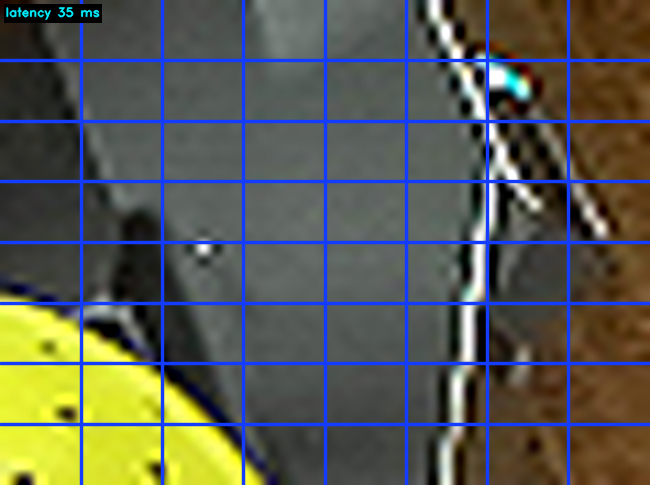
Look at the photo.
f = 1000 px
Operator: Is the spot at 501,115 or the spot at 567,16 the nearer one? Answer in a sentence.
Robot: The spot at 501,115 is in front.
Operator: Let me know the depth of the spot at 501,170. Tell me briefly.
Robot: Roughly 53 centimetres.
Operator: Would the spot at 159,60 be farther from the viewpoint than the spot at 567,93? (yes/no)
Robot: No.
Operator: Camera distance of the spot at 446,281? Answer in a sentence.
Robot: The depth is 55 centimetres.
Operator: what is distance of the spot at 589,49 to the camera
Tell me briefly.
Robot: Maybe 79 centimetres.
